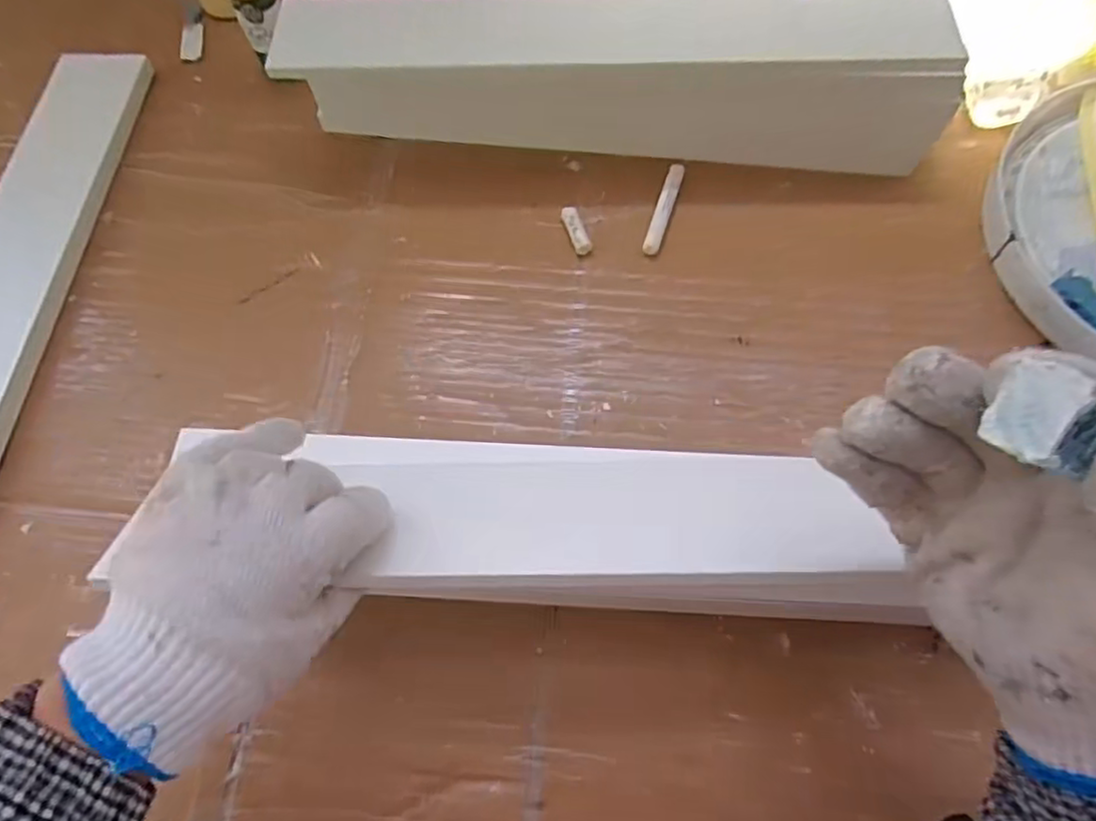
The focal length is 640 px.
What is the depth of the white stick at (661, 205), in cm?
53.0
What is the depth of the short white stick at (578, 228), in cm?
52.4
